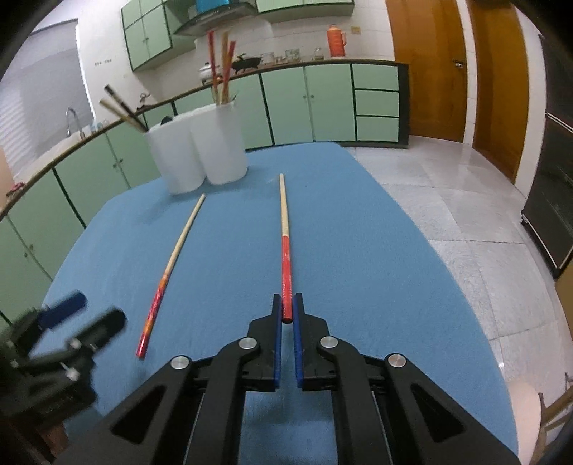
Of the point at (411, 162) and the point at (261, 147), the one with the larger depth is the point at (261, 147).
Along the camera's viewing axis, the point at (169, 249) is 0.7 ft out.
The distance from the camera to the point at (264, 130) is 5.8 ft.
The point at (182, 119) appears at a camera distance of 0.8 ft.
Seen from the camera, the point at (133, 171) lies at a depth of 4.4 ft.
